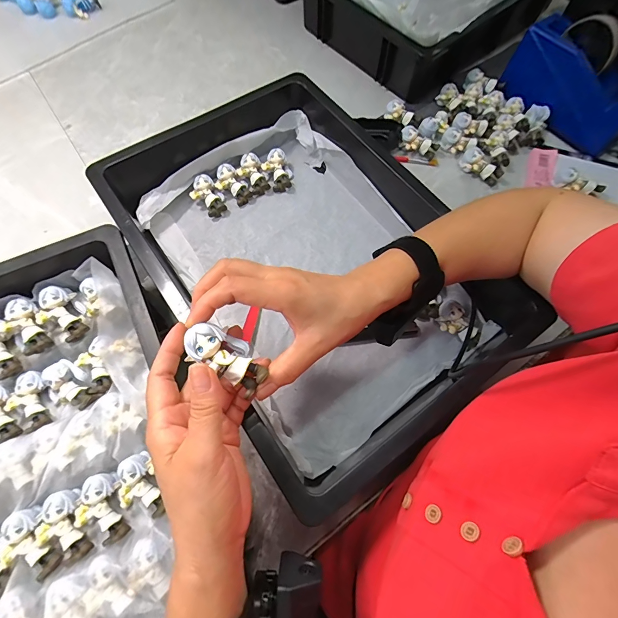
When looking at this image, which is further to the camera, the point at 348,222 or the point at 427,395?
the point at 348,222

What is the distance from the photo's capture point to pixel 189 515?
0.607 feet

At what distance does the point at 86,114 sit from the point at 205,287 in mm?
490

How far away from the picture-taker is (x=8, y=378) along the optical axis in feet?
1.16

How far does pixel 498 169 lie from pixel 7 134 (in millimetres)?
722

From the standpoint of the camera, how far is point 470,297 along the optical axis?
39.5 centimetres

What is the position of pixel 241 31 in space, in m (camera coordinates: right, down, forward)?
(-0.118, -0.488, 0.592)

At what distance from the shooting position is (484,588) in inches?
7.30

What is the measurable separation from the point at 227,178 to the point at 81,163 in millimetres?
225

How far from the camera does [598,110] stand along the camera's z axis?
420 mm

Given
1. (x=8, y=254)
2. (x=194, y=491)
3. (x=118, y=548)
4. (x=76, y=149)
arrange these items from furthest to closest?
(x=76, y=149), (x=8, y=254), (x=118, y=548), (x=194, y=491)

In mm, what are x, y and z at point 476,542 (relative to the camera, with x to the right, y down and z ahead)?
(102, 142, 204)

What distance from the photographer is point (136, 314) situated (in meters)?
0.32

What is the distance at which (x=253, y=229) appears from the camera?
460 mm

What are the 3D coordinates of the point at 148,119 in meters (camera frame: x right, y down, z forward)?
(-0.252, -0.297, 0.528)

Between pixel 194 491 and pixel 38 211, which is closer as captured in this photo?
pixel 194 491

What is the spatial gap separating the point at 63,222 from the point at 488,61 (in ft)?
2.10

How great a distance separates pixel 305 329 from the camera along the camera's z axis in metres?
0.25

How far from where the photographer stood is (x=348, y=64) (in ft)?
1.82

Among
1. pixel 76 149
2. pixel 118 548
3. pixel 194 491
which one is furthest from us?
pixel 76 149

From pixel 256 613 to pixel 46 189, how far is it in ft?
1.82

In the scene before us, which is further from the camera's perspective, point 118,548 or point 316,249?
point 316,249
